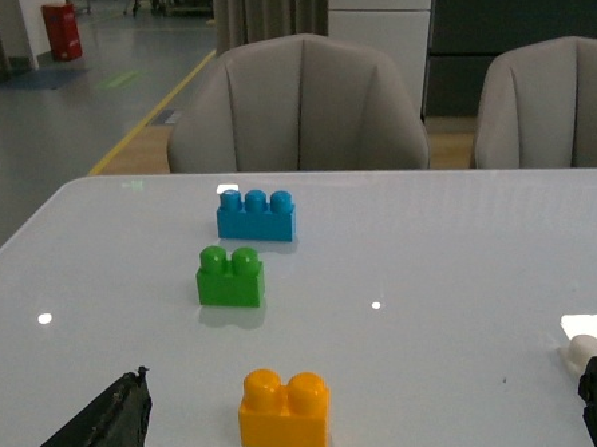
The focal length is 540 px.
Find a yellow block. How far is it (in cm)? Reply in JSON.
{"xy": [283, 410], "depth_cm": 37.9}
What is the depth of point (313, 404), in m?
0.373
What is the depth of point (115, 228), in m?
0.723
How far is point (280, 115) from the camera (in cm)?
106.7
